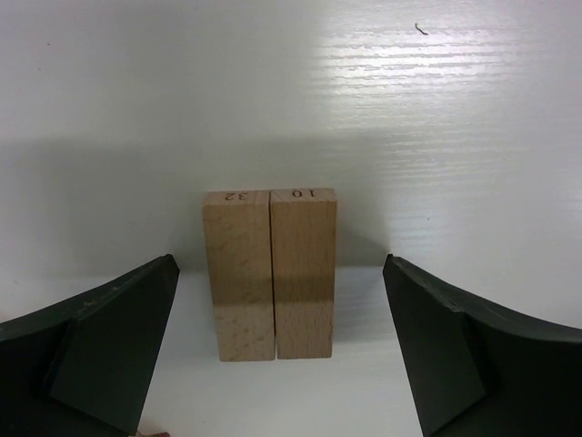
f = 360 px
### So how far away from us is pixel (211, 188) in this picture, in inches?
5.5 inches.

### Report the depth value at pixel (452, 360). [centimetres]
8.6 centimetres.

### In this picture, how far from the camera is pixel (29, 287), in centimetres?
15.4 centimetres.

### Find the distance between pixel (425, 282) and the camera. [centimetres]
10.8 centimetres.

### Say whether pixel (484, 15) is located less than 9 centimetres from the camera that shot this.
No.

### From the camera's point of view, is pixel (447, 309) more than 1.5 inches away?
Yes.

